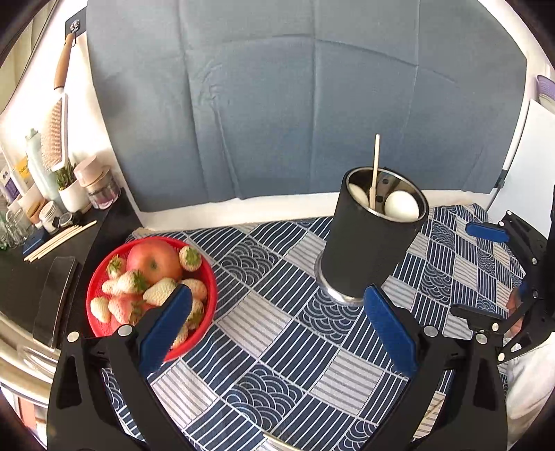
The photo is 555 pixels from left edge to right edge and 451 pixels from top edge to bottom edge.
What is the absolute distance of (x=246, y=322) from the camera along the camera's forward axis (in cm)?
26.5

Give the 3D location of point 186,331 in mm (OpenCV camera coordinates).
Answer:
(-94, 110, 187)

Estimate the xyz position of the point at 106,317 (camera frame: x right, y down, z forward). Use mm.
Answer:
(-190, 103, 165)

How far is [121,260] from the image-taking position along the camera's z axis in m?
0.227

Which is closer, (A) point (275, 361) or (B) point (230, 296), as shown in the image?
(A) point (275, 361)

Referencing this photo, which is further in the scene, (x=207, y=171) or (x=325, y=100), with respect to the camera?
(x=207, y=171)

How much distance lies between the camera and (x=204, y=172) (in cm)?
37.9

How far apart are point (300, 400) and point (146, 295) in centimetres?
21.3

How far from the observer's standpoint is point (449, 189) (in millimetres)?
488

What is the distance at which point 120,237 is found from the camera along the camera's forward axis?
353mm

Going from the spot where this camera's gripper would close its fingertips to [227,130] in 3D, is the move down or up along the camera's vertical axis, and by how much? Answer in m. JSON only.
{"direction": "up", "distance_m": 0.195}

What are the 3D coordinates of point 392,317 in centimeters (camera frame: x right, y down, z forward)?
(5.1, 4.0, 7.8)

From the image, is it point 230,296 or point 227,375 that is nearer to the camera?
point 227,375

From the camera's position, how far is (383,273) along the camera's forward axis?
0.786ft

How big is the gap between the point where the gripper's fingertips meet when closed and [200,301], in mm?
137

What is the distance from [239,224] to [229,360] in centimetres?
24.2

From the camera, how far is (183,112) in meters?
0.292

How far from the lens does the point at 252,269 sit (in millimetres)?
327

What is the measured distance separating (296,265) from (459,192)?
0.609 metres

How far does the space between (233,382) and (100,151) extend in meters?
0.461

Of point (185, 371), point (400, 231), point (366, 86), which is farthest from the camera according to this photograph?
point (366, 86)

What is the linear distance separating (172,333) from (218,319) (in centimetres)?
20.0

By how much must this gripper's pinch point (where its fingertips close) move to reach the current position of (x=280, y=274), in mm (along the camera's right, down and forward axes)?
(6, 39, 191)

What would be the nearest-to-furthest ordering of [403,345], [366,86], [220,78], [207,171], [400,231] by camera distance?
[403,345], [400,231], [220,78], [366,86], [207,171]

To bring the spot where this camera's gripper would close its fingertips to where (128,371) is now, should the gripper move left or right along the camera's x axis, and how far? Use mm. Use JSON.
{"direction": "left", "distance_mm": 46}

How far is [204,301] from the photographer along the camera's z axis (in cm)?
23.1
